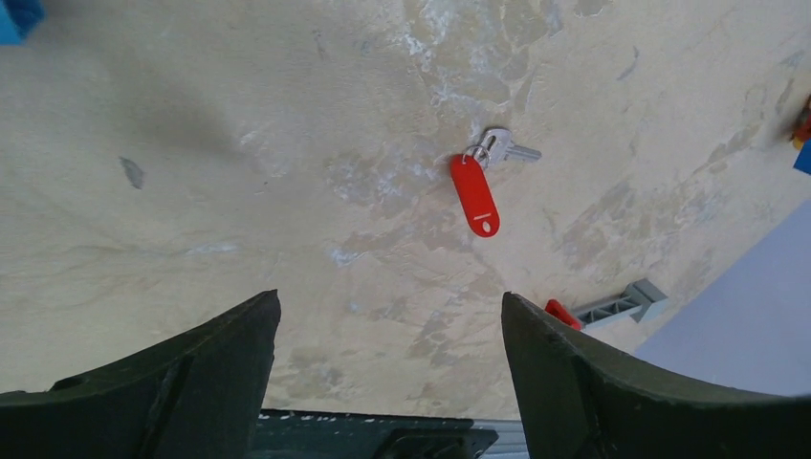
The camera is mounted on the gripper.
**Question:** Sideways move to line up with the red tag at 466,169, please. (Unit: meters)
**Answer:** Best guess: 0.039 meters to the right.

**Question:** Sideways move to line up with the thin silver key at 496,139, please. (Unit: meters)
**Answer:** Best guess: 0.058 meters to the right.

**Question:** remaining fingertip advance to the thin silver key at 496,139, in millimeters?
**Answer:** 119 millimeters more.

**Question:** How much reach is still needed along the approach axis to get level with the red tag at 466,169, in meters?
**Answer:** 0.100 meters more.

